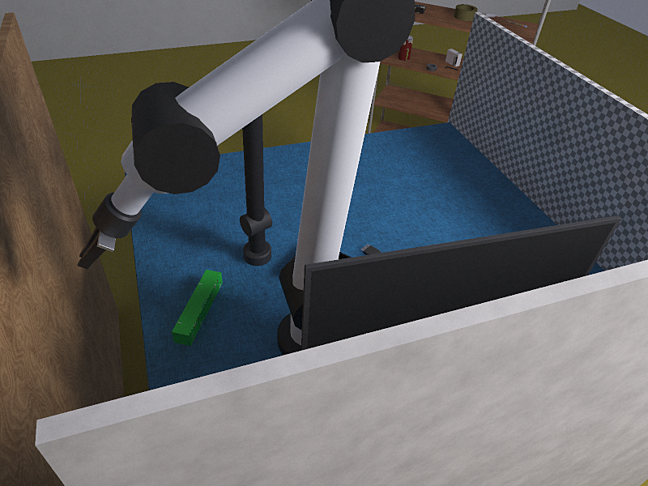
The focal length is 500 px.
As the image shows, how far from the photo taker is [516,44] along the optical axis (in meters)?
1.530

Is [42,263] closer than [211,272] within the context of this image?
Yes

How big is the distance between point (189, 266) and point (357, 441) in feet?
2.853

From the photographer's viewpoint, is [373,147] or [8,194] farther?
[373,147]

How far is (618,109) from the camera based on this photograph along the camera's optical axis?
1240 millimetres

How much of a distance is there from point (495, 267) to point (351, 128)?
0.346 metres

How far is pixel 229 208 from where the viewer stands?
1.483m

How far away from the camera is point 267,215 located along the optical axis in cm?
124.0

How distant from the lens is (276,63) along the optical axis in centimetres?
63.2

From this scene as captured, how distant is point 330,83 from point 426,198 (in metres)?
0.930

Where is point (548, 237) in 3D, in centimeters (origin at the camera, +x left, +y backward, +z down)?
(-37.6, -83.0, -0.9)

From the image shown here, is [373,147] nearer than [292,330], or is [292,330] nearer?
[292,330]

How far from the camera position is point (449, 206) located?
1.552 meters

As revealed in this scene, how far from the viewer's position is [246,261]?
1311 mm

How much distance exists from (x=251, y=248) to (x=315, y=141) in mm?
570

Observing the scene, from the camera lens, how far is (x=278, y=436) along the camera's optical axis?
1.528 feet

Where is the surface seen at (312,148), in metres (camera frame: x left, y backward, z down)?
(0.019, -0.791, -0.151)
